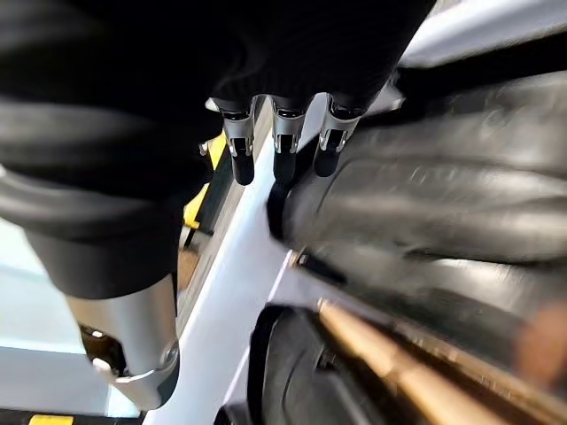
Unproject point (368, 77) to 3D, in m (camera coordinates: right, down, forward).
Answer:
(0.024, -0.037, 0.070)

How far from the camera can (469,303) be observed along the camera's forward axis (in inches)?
5.32

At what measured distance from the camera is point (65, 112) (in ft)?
0.147

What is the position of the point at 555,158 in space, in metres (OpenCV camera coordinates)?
(0.132, -0.032, 0.128)

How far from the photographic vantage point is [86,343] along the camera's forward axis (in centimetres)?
7.1

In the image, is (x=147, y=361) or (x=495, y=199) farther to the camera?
(x=495, y=199)

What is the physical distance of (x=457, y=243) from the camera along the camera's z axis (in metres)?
0.155

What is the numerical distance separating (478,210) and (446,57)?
9.1cm

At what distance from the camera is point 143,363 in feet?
0.240

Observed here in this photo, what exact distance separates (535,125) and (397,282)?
104mm

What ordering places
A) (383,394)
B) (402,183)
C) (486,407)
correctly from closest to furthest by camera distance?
(486,407) → (383,394) → (402,183)

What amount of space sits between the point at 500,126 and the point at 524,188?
0.133 ft

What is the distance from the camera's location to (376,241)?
0.187 meters

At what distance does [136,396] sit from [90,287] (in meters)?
0.039

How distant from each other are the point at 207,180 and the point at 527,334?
0.142 metres

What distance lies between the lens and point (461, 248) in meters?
0.153

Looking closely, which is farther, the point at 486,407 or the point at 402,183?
the point at 402,183

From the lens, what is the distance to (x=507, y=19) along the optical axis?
132 mm

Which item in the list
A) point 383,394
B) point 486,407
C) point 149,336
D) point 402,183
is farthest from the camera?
point 402,183

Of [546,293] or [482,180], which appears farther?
[482,180]

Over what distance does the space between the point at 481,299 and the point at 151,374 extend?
14.2 cm

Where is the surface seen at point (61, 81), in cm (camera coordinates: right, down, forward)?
(-3.1, -2.1, 4.1)

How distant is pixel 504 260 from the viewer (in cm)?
13.4
